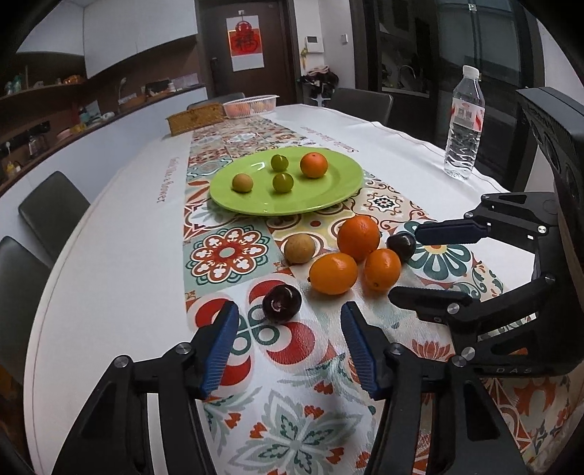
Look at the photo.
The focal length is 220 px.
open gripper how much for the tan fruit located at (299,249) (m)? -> about 0.027m
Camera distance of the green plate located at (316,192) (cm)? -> about 28.3cm
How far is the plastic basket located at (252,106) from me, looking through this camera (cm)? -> about 82.3cm
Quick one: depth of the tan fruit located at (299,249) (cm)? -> about 19.0cm
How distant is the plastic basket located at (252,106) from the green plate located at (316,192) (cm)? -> about 78.8cm
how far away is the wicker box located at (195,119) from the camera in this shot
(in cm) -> about 80.5cm
